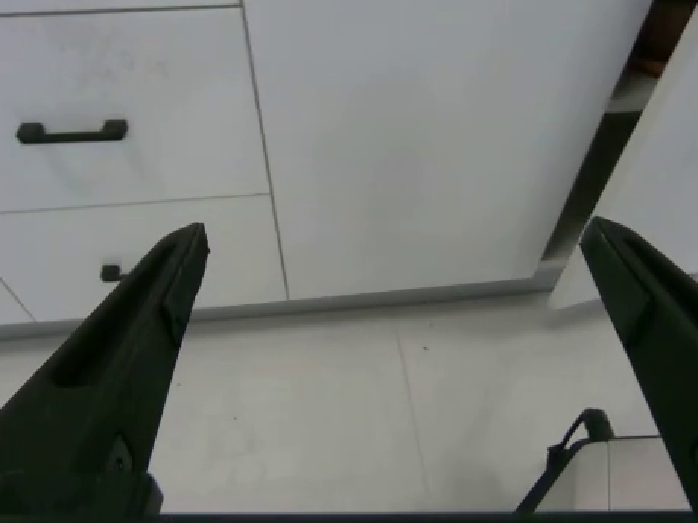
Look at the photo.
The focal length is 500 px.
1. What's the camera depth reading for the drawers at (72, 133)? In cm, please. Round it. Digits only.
47
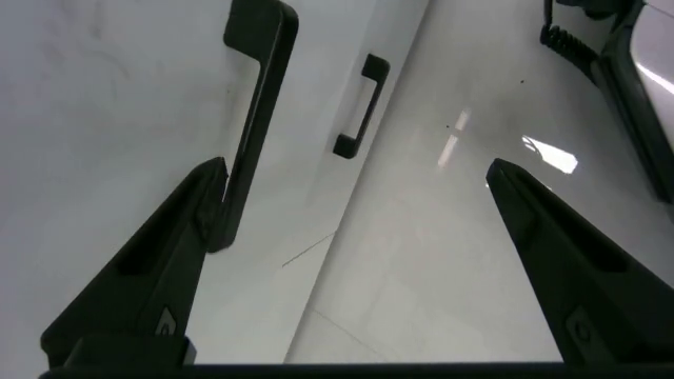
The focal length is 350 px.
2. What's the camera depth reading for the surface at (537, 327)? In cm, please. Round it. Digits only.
46
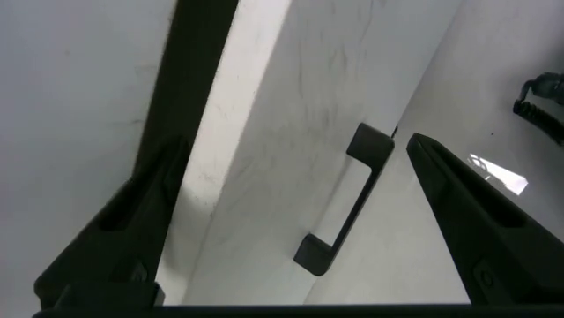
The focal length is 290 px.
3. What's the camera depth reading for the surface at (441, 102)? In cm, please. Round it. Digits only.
49
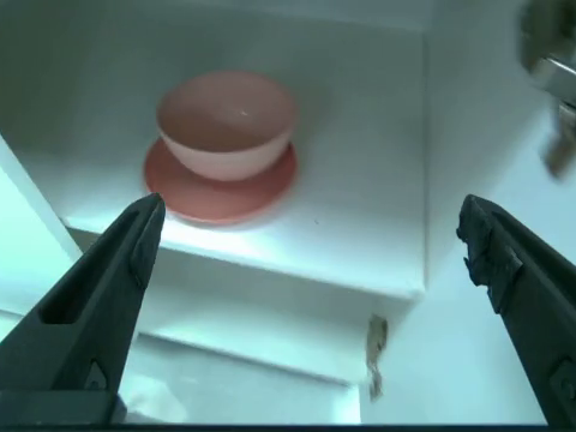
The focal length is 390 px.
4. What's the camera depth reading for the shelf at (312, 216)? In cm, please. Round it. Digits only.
41
